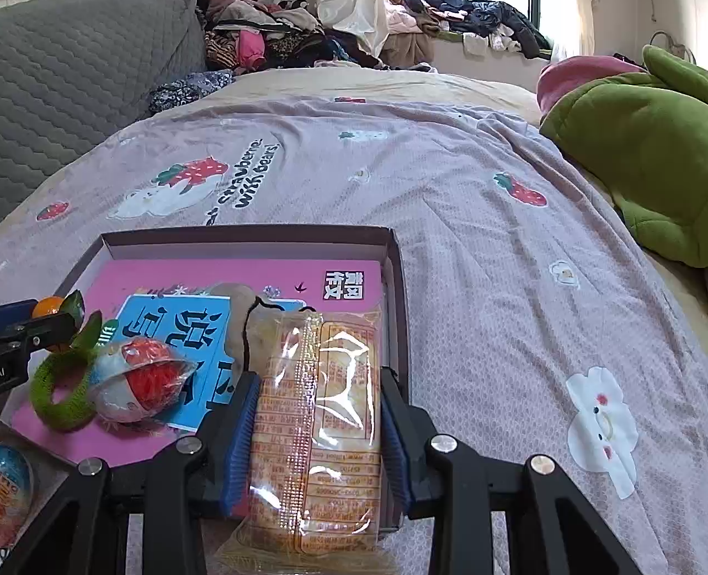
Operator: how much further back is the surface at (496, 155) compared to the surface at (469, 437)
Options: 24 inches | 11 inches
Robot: 11 inches
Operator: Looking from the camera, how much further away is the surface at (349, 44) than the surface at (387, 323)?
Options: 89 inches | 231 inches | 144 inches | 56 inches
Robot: 56 inches
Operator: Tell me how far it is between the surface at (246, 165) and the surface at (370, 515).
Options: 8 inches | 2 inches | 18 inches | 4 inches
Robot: 18 inches
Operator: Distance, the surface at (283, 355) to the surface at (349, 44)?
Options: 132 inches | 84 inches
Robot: 84 inches
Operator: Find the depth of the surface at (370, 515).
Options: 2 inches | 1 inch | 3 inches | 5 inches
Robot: 3 inches
